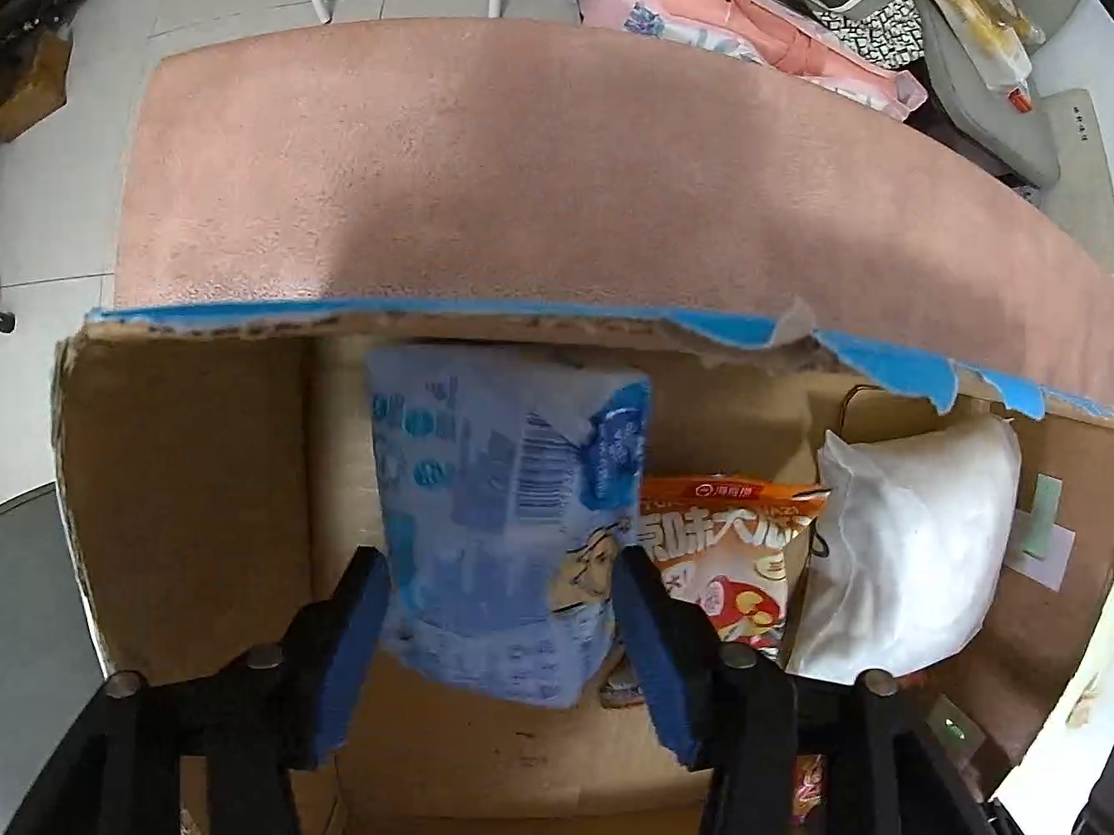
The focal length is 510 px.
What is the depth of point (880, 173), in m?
0.153
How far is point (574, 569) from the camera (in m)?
0.124
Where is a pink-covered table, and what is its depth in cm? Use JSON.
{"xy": [535, 166], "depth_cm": 15.3}
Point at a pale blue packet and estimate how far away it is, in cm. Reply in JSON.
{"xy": [506, 515], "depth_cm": 12.1}
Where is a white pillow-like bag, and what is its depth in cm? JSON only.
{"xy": [909, 548], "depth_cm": 12.1}
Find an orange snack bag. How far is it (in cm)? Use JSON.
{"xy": [731, 557], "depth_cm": 13.5}
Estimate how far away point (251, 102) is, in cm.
14.7
